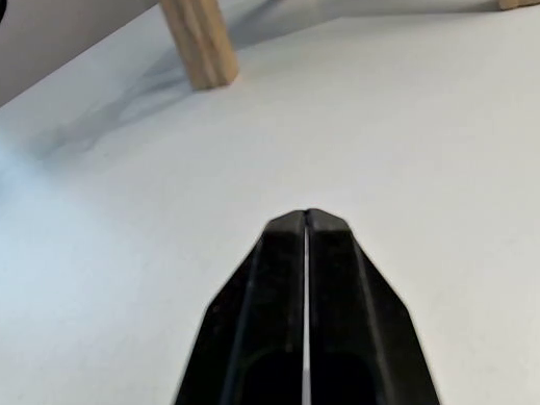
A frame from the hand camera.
The camera's distance to the point at (187,87) comes out to 0.294 m.
The distance from the camera to the point at (188,66) is 0.266 m.
The depth of the point at (217,322) is 0.062 m.
Relative to the camera, the point at (152,93) sits at a depth of 0.327 m.
A string stretched from the point at (152,93) to the point at (332,263) would measure 0.315 m.
Relative to the camera, the point at (332,263) sits at a depth of 0.068 m.
Straight-line distance, the point at (217,322) to the point at (73,152): 0.300 m.
